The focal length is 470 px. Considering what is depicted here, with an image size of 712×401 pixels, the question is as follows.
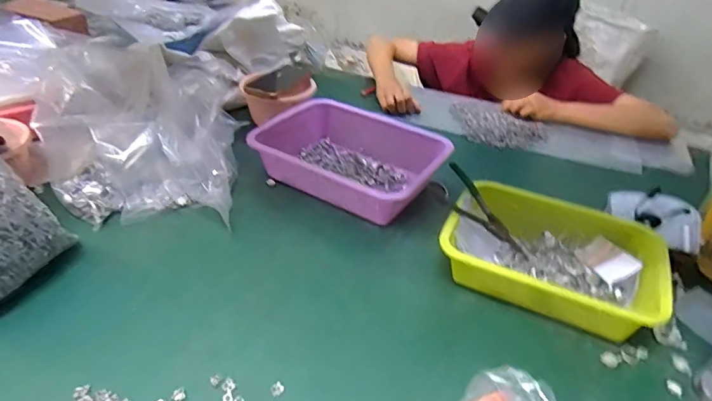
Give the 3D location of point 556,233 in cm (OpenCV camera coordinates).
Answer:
(28.9, 4.7, 67.7)

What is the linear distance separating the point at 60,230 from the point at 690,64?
1938 millimetres

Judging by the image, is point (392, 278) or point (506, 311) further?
point (392, 278)

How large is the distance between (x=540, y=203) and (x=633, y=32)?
1093mm

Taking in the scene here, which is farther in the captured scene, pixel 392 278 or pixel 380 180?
pixel 380 180

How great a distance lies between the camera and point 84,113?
2.248 ft

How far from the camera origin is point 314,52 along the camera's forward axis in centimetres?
227.3

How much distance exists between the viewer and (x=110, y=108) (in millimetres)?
709

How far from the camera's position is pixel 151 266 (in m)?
0.64

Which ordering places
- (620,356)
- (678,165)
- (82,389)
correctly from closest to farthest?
(82,389) → (620,356) → (678,165)

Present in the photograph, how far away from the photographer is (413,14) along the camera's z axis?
1.70 meters

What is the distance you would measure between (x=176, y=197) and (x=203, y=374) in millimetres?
322

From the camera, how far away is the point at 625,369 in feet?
1.77

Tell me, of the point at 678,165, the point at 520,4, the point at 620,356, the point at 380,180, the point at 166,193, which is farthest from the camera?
the point at 520,4

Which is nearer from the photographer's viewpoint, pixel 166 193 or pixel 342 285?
pixel 342 285

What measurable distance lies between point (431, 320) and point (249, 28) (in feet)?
2.28

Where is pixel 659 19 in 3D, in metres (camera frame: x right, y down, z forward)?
(1.034, -0.618, 1.602)

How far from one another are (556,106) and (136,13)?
0.90 m

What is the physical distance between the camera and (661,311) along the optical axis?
0.52 m

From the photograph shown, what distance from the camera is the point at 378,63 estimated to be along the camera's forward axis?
115.4 cm

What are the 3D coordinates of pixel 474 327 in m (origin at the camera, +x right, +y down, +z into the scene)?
(0.148, 0.159, 0.585)

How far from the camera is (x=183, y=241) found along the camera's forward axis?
68.0cm

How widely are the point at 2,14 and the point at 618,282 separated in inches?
52.87
